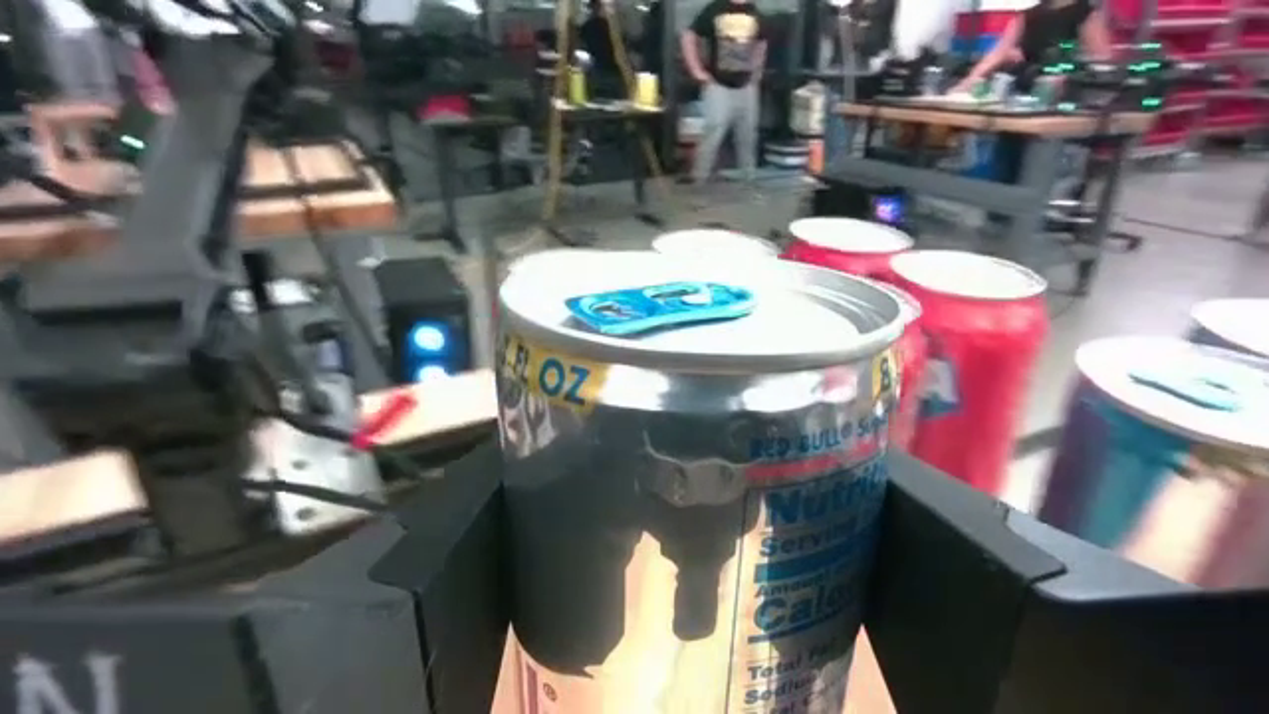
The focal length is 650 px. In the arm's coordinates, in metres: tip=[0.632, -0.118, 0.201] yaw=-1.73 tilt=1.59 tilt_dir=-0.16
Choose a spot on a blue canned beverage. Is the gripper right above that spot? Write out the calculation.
Blue canned beverage: at (1156, 494)
Going straight down, the gripper lands at: (690, 459)
Offset right in the image ≈ 0.103 m
Offset up in the image ≈ 0.023 m, ignoring height (the point only appears below the landing spot because of the viewpoint)
Image right, in the arm's axes = (cos(yaw), sin(yaw)) = (cos(-1.73), sin(-1.73)) = (-0.159, -0.987)
Image up, in the arm's axes = (-sin(yaw), cos(yaw)) = (0.987, -0.159)
Move = offset right × image right + offset up × image up = 0.103 × (-0.159, -0.987) + 0.023 × (0.987, -0.159) = (0.006, -0.105) m
Target = tip + move = (0.632, -0.118) + (0.006, -0.105) = (0.638, -0.223) m
Distance to move = √(0.006² + (-0.105)²) = 0.105 m
Lined up (within 0.02 m)? 0.105 ≥ 0.02, so no
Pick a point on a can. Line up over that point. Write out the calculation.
Can: at (694, 435)
Going straight down, the gripper lands at: (690, 459)
Offset right in the image ≈ -0.004 m
Offset up in the image ≈ -0.039 m, ignoring height (the point only appears above the landing spot because of the viewpoint)
Image right, in the arm's axes = (cos(yaw), sin(yaw)) = (cos(-1.73), sin(-1.73)) = (-0.159, -0.987)
Image up, in the arm's axes = (-sin(yaw), cos(yaw)) = (0.987, -0.159)
Move = offset right × image right + offset up × image up = -0.004 × (-0.159, -0.987) + (-0.039) × (0.987, -0.159) = (-0.038, 0.010) m
Target = tip + move = (0.632, -0.118) + (-0.038, 0.010) = (0.594, -0.108) m
Distance to move = √((-0.038)² + 0.010²) = 0.039 m
Lined up before the move (within 0.02 m)? 0.039 ≥ 0.02, so no
